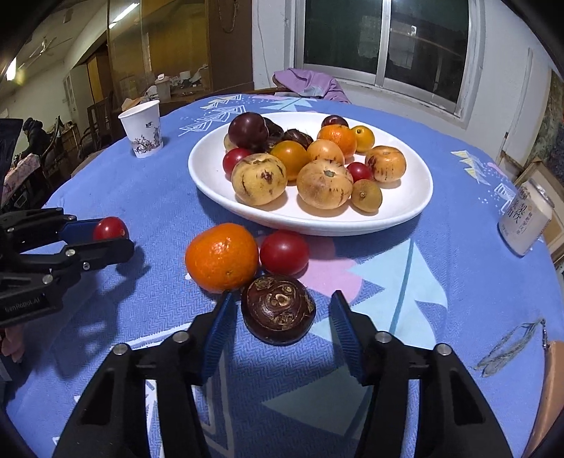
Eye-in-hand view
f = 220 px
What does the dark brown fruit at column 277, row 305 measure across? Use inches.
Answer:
1.5
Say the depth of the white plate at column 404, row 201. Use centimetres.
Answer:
18.2
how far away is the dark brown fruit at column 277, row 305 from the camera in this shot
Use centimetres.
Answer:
11.0
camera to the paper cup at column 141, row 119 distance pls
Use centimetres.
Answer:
23.6
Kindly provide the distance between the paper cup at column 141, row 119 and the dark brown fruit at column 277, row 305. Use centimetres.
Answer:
32.4
